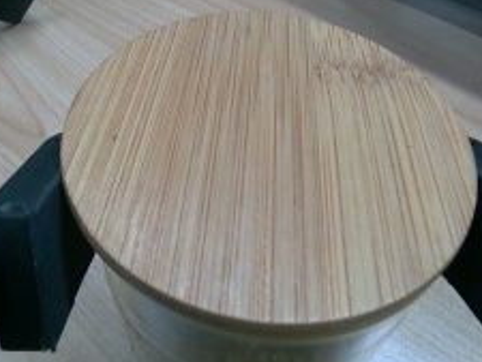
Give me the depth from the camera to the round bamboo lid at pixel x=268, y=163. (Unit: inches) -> Roughly 2.4 inches from the viewpoint.
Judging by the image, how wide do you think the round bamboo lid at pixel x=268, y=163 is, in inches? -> Around 2.1 inches across.
